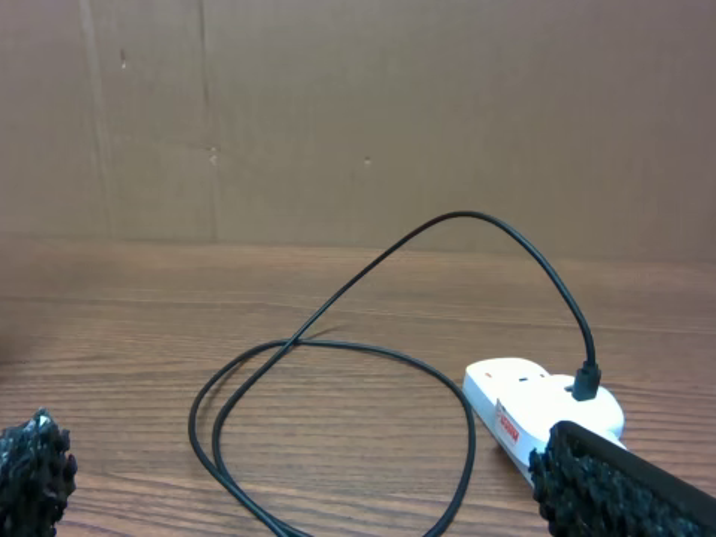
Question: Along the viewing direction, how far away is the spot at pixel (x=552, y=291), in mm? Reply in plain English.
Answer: The camera sees the spot at pixel (x=552, y=291) at a depth of 551 millimetres.

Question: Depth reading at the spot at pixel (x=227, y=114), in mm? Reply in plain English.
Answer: The distance from the camera to the spot at pixel (x=227, y=114) comes out to 561 millimetres.

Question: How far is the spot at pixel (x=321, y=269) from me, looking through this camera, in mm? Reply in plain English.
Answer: The spot at pixel (x=321, y=269) has a depth from the camera of 574 millimetres.

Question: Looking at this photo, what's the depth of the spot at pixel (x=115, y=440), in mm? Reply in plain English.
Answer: The photo places the spot at pixel (x=115, y=440) at a depth of 318 millimetres.

